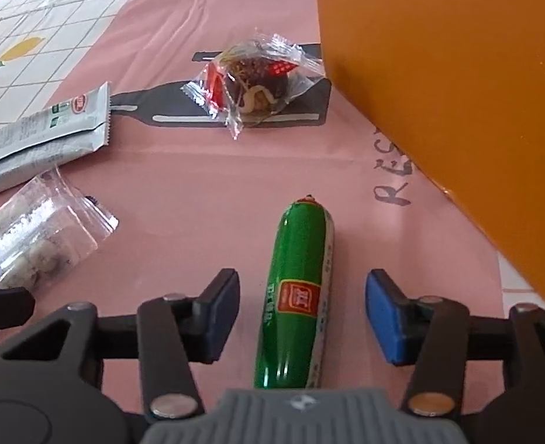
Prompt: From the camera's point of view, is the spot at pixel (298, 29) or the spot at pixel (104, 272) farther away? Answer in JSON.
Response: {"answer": "spot at pixel (298, 29)"}

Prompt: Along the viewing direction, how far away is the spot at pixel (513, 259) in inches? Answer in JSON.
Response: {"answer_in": 6.2}

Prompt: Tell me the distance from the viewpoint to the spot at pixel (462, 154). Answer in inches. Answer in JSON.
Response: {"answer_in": 6.3}

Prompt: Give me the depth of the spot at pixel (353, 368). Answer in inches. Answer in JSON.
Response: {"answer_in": 5.9}

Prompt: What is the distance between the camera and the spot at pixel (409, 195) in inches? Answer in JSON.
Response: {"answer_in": 7.5}

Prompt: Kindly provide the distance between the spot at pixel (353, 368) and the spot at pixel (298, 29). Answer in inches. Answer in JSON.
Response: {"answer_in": 9.2}

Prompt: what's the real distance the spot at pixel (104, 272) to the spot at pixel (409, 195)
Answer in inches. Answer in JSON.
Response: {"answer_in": 5.6}

